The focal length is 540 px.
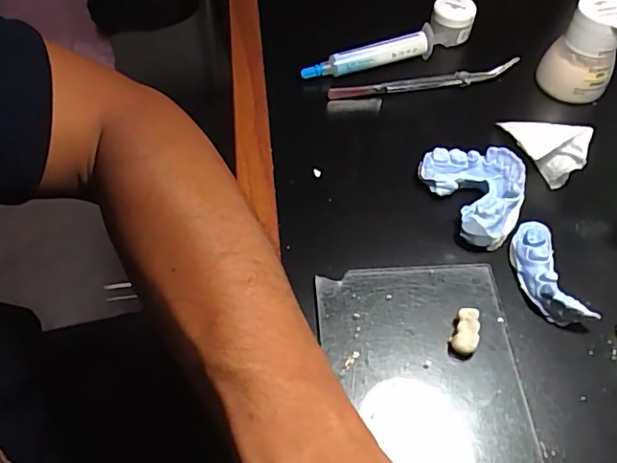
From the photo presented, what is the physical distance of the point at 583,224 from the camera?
1.109 ft

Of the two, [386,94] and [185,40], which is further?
[185,40]

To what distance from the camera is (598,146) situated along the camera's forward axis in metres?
0.488

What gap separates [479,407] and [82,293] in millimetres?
1165

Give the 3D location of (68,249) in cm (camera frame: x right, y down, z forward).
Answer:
(-55.0, 4.1, 124.7)

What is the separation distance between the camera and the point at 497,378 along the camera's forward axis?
27.8 cm

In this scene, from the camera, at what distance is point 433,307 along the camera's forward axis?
0.299 metres

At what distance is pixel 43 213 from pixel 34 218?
0.078ft

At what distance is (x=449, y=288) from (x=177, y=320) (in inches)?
5.99

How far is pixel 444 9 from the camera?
421mm

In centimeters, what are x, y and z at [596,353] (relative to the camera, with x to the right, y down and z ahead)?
(15.3, 6.5, 29.0)

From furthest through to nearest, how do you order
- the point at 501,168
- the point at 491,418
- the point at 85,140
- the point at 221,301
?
the point at 501,168 > the point at 85,140 > the point at 491,418 > the point at 221,301

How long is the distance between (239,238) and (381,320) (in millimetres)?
93

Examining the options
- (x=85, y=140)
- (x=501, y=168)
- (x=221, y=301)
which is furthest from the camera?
(x=501, y=168)

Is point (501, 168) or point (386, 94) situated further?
point (386, 94)

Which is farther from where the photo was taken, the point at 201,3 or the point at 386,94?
the point at 201,3

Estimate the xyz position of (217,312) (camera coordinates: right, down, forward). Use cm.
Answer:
(-4.0, 3.5, 23.5)

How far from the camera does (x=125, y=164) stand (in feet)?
0.939

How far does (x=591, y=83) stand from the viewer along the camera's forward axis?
1.260 ft

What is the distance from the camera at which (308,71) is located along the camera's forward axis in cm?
39.8

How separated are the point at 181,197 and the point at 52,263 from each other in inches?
43.90

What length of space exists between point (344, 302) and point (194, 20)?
118.5 cm

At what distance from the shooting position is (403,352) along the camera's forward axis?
28.3 cm
